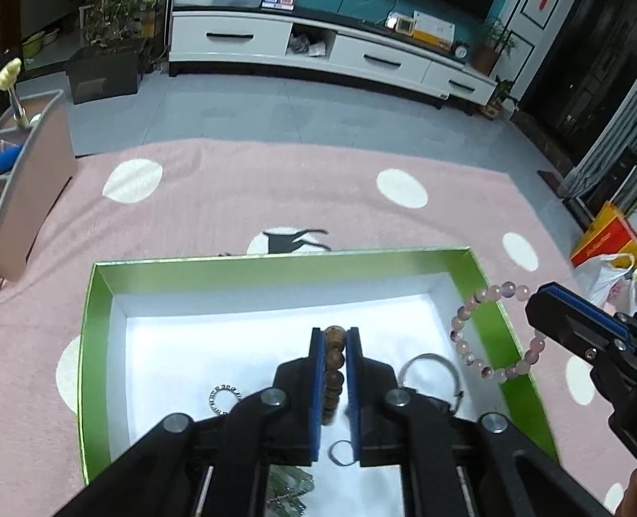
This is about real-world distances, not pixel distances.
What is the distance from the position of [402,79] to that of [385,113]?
0.309 metres

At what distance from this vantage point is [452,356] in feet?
0.830

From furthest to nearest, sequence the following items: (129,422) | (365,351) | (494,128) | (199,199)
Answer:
1. (494,128)
2. (199,199)
3. (365,351)
4. (129,422)

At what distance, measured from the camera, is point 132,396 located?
17.5 centimetres

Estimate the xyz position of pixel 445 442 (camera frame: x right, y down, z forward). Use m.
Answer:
(0.029, 0.043, 0.060)

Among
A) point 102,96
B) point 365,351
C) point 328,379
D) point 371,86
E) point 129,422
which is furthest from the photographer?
point 371,86

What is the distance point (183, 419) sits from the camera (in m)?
0.069

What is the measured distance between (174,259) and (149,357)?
8.5 centimetres

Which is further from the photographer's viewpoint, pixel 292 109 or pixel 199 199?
pixel 292 109

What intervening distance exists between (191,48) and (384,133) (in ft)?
3.488

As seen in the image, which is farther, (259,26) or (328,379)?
(259,26)

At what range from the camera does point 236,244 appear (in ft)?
0.908

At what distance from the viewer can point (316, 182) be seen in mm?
352

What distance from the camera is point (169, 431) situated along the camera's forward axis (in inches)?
2.48

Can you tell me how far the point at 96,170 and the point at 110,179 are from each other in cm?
3.0

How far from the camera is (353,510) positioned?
0.163 meters

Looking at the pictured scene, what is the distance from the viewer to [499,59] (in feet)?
5.673

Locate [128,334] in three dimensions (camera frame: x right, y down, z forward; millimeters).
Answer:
(-143, 57, 199)

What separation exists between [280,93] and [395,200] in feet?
4.308

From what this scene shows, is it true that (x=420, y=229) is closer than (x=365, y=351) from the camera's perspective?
No

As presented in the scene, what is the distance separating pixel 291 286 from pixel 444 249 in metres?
0.118

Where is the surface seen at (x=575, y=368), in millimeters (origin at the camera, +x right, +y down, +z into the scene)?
(320, 141, 277)

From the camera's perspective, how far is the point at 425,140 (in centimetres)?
148.5
